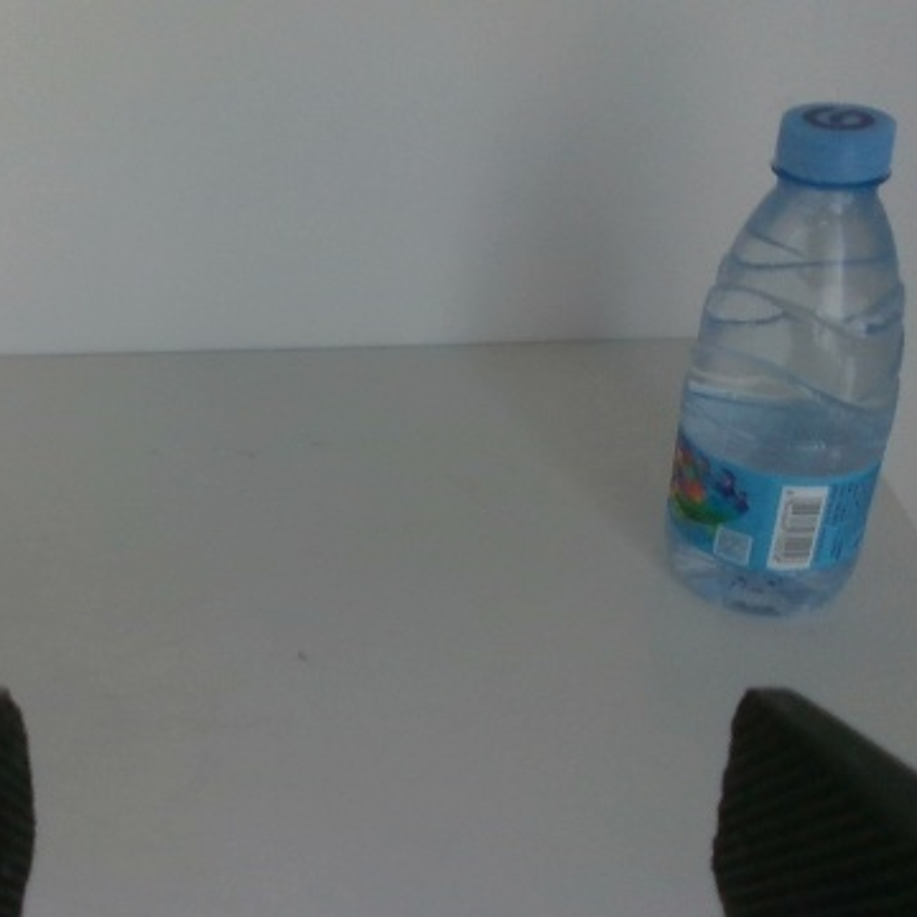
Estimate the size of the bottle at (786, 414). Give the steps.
Actual size: about 16.6 cm
Edges: (748, 609), (849, 105)
Size in the image = sqrt((849 - 748)^2 + (609 - 105)^2) = 514 px
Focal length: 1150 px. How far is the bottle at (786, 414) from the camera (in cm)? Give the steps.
Depth = focal length * actual size / size in the image = 1150 * 16.6 / 514 = 37.1 cm
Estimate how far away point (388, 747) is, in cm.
36.4
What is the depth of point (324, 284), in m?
0.56
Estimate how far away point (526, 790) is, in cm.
34.8
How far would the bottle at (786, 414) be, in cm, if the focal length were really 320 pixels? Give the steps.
Depth = focal length * actual size / size in the image = 320 * 16.6 / 514 = 10.3 cm
